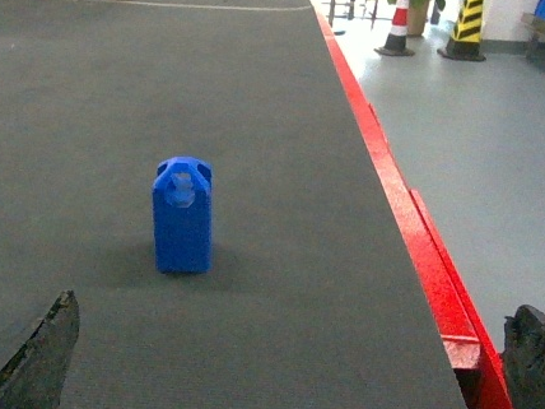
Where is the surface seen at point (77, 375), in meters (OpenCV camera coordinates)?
(-0.130, 0.114, 0.335)

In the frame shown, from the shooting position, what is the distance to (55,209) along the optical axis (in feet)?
1.643

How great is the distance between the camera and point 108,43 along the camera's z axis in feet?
3.371

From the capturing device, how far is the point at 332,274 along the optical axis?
1.457 feet

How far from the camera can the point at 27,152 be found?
1.978 feet

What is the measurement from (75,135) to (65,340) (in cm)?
61.4

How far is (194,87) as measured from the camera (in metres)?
0.846

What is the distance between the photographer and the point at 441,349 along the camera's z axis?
0.382 meters

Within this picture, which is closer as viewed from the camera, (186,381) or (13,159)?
(186,381)

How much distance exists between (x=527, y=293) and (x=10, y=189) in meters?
1.632

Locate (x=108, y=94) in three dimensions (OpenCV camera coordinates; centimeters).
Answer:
(-26.3, -17.6, 79.1)

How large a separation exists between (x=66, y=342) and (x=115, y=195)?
0.459 metres

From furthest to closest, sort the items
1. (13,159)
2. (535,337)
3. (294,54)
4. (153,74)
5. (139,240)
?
(294,54)
(153,74)
(13,159)
(139,240)
(535,337)

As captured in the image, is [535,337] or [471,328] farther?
[471,328]

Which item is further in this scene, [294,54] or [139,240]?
[294,54]

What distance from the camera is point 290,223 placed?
50.7 cm

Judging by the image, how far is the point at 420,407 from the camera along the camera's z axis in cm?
34.0

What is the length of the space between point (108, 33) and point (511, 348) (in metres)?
1.152

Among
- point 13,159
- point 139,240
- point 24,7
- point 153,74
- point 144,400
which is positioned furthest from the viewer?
point 24,7

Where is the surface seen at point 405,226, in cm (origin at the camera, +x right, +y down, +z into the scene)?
(13.2, 2.1, 51.9)

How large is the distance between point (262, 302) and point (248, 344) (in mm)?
44

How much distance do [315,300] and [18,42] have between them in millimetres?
909

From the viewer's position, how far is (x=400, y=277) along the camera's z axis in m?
0.448
